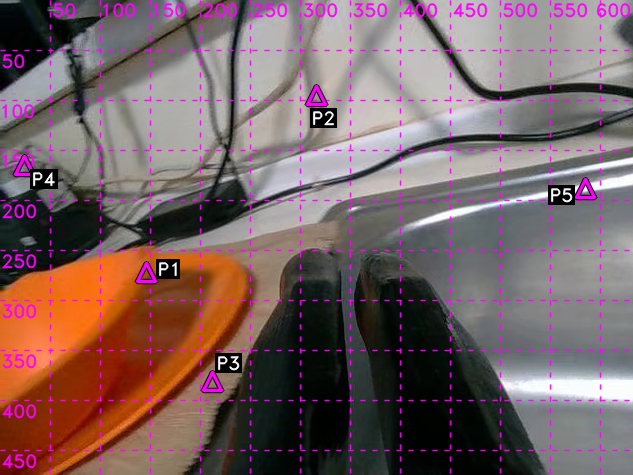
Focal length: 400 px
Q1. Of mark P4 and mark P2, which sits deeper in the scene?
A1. mark P4

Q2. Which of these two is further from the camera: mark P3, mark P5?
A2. Mark P5 is farther.

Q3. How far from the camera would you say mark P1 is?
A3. The depth is 8.7 inches.

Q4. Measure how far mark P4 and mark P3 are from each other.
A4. Straight line: 24.3 inches.

